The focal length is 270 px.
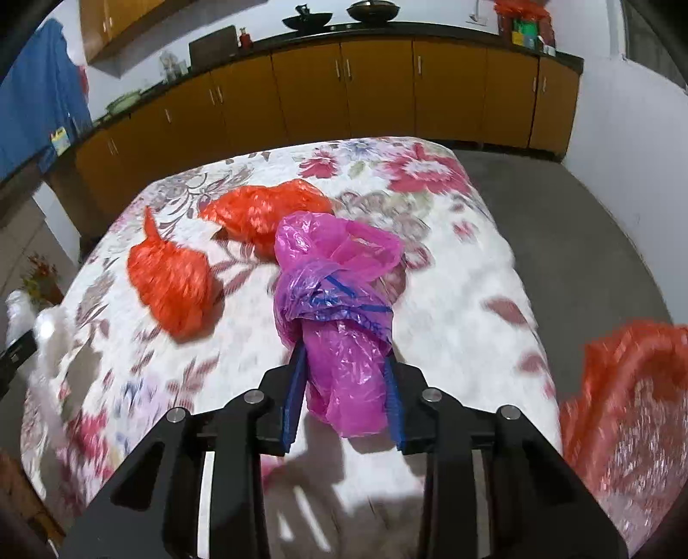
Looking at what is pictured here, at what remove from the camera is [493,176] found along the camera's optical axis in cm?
120.3

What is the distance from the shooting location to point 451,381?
128 mm

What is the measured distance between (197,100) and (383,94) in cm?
113.1

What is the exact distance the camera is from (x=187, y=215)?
0.941ft

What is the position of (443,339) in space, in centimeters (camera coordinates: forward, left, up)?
(14.4, -5.8, -3.5)

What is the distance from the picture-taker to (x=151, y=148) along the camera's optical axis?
4.534 feet

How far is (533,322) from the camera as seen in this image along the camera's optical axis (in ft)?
0.47

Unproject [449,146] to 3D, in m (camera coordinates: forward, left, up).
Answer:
(1.439, -0.678, 0.846)

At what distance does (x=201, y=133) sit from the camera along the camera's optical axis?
4.445 feet

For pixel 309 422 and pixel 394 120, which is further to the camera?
pixel 394 120

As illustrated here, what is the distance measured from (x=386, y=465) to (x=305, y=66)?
5.230 feet

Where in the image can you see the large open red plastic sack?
(624, 404)

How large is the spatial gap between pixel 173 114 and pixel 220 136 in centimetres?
40.8

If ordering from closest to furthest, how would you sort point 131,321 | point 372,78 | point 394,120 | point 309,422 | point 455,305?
point 309,422 < point 455,305 < point 131,321 < point 372,78 < point 394,120

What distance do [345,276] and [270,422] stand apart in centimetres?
6.6

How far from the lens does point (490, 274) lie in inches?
6.66

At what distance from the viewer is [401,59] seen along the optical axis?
1.02m

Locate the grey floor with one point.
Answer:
[572, 241]

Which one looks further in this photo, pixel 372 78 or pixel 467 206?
pixel 372 78
